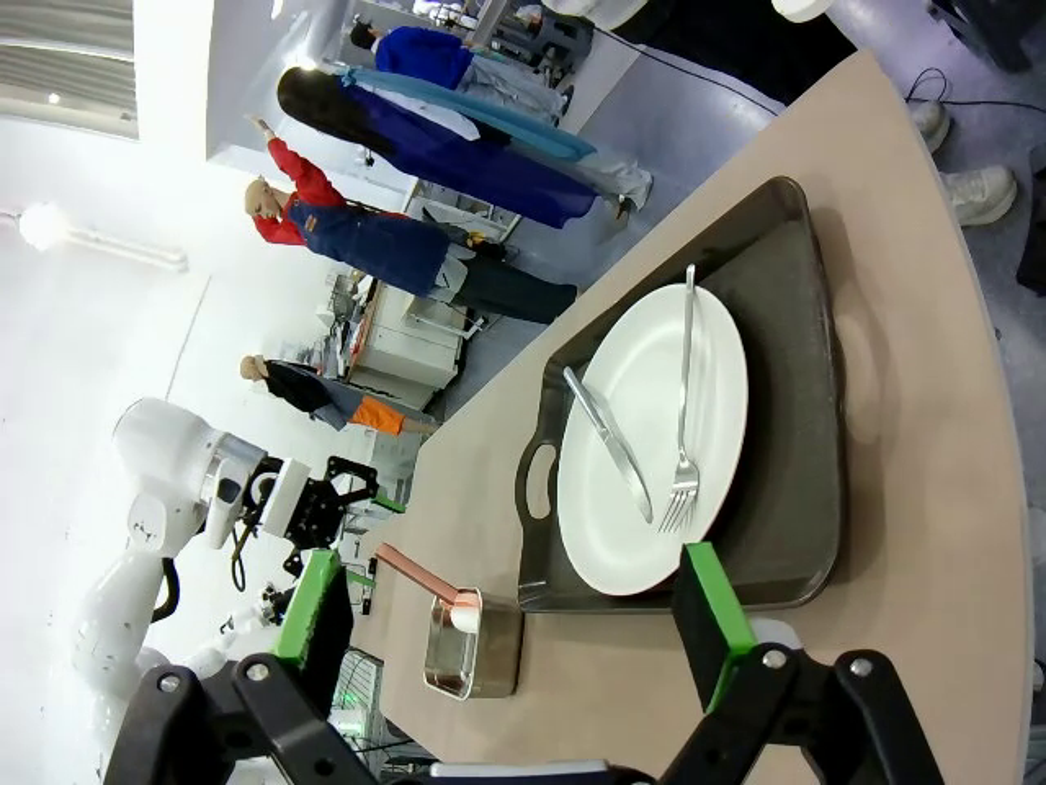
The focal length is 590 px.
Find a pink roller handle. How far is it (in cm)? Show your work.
Location: (404, 565)
Opposite edges: (378, 547), (455, 598)
Apparent size = sqrt((455 - 378)^2 + (598 - 547)^2) = 92 px
Actual size ≈ 10.6 cm
Depth = focal length * actual size / apparent size = 590 * 10.6 / 92 = 68.0 cm
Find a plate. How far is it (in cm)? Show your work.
Location: (618, 551)
Opposite edges: (614, 593), (684, 314)
Apparent size = sqrt((684 - 614)^2 + (593 - 314)^2) = 288 px
Actual size ≈ 22.9 cm
Depth = focal length * actual size / apparent size = 590 * 22.9 / 288 = 46.9 cm
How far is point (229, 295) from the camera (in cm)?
499.6
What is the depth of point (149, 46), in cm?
253.2
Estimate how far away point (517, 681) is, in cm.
59.8
